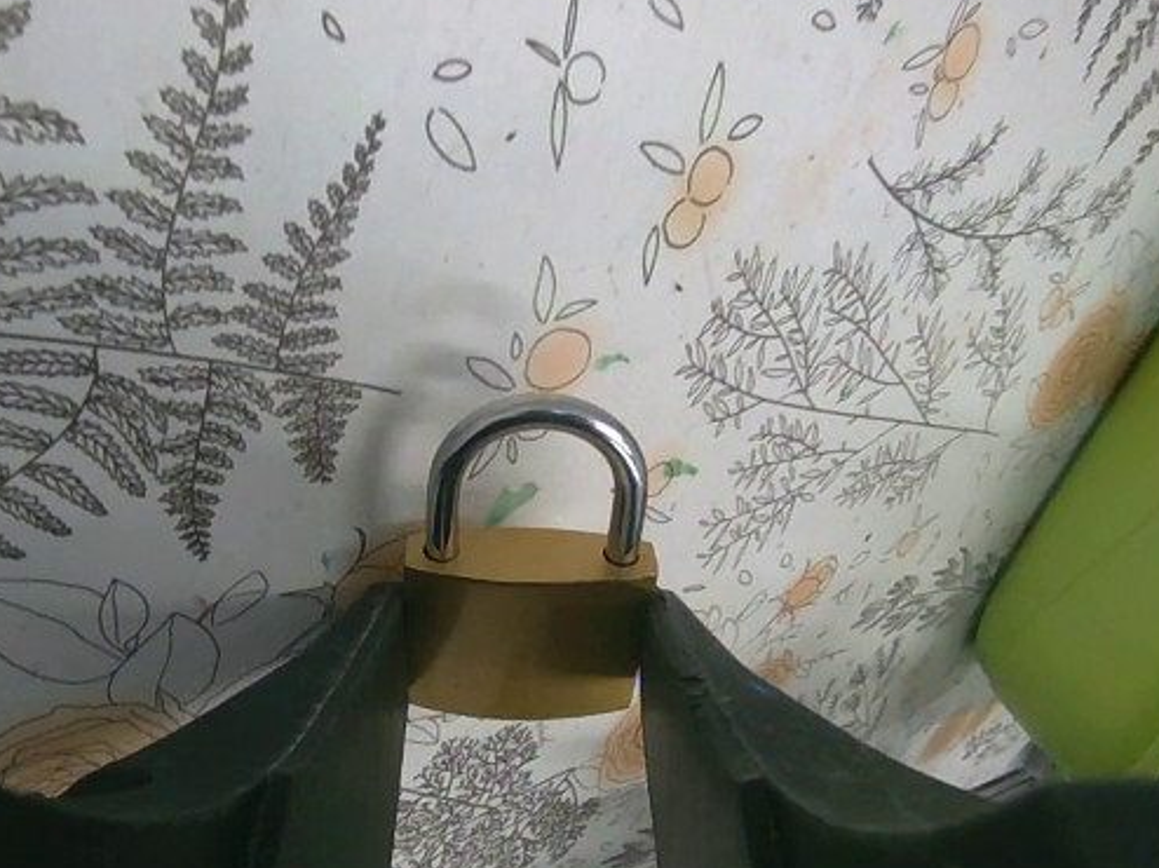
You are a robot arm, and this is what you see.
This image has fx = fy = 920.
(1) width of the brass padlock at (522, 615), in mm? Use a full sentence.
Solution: A gripper closing on the brass padlock at (522, 615) needs an opening of about 38 mm.
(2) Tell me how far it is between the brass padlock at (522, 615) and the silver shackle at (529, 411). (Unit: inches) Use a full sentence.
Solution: The Euclidean distance from the brass padlock at (522, 615) to the silver shackle at (529, 411) measures 1.3 in.
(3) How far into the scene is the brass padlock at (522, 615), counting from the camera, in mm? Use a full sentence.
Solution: The brass padlock at (522, 615) has a depth from the camera of 138 mm.
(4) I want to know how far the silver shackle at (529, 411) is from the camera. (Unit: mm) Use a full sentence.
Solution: The silver shackle at (529, 411) sits 123 mm from the camera.
